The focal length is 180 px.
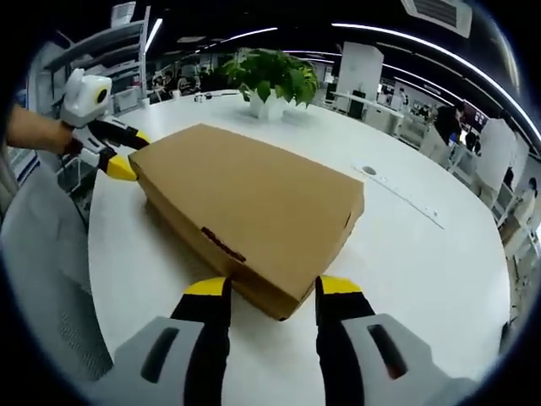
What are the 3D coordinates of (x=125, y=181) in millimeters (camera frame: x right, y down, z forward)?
(-329, -42, 300)

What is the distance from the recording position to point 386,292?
170 mm

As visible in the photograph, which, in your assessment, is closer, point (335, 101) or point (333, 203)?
point (333, 203)

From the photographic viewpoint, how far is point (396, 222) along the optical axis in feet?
0.880

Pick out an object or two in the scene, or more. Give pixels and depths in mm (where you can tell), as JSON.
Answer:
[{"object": "plant", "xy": [270, 80], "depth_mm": 508}, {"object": "grey chair", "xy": [46, 254]}]

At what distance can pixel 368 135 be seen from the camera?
2.142ft

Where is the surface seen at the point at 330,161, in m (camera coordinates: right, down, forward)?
(0.147, -0.096, 0.418)

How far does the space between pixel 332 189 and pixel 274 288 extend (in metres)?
0.105

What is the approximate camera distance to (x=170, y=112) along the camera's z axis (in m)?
0.793

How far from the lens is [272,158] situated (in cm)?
19.8

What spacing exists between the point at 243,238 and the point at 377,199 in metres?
0.309

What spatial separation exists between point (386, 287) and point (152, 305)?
28.5cm

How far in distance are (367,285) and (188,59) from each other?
7186 millimetres

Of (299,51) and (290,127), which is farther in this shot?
(299,51)

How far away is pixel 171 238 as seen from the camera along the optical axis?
21.4cm

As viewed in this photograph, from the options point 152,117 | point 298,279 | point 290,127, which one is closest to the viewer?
point 298,279

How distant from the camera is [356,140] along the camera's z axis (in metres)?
0.571

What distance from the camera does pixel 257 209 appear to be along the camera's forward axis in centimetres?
13.6
